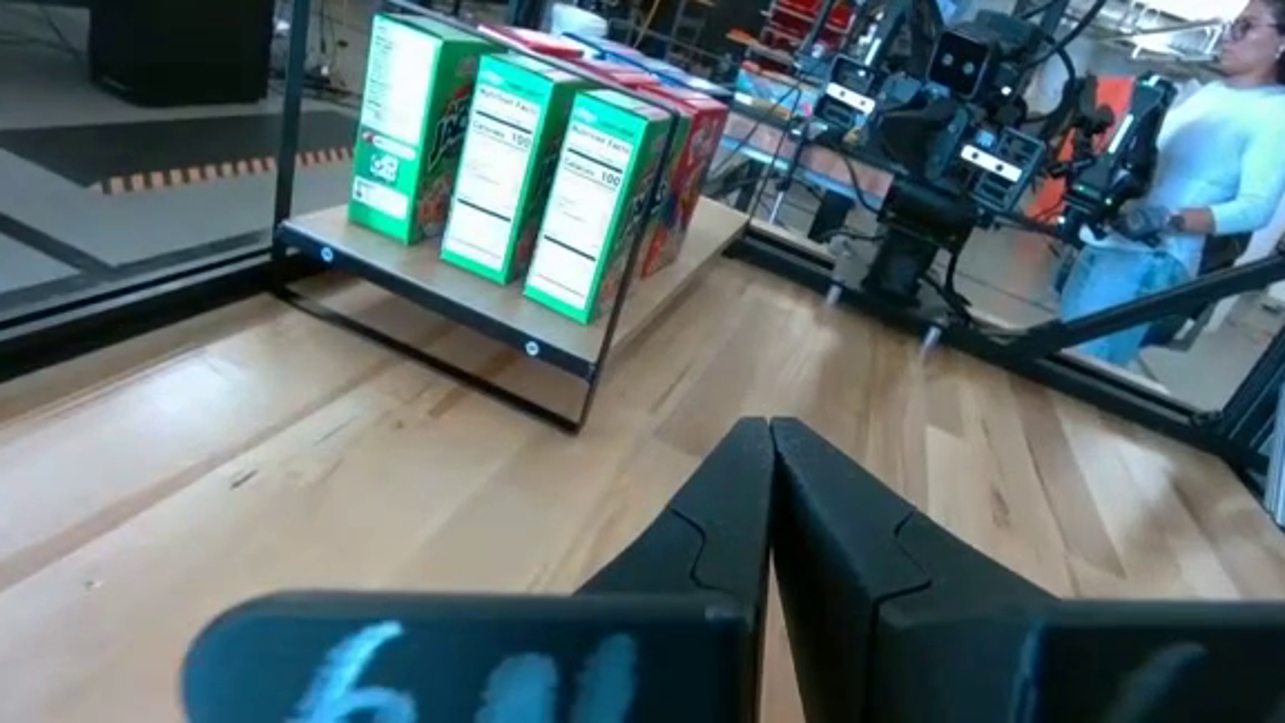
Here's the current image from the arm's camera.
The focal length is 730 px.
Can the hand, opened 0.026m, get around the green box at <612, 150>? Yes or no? no
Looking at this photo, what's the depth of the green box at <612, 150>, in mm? 372mm
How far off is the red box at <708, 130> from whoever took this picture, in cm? 49.4cm
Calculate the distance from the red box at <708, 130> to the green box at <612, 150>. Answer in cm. 13.9cm
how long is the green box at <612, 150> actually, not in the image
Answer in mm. 125mm
